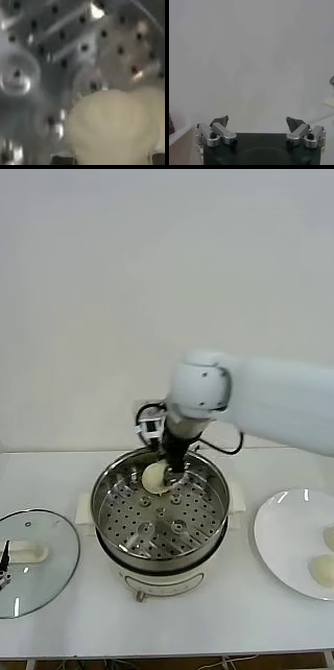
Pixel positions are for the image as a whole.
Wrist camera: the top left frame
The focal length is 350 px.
> Please determine how far apart the baozi @ column 109, row 138 and pixel column 42, row 133 are. (in millimeters)
Just about 109 millimeters.
> Please determine how far apart pixel column 108, row 0 and pixel column 91, row 63 are. (in millimeters)
Just about 64 millimeters.
> Please determine how far apart pixel column 27, row 9 and pixel column 21, row 75 are. (in millimeters)
Just about 62 millimeters.
> Please determine how far apart pixel column 9, row 125 and pixel column 154, row 50 are. (in millimeters)
Just about 156 millimeters.
> From where the camera sits, does pixel column 9, row 125 lie nearer than the baozi @ column 109, row 138? Return a boolean.
False
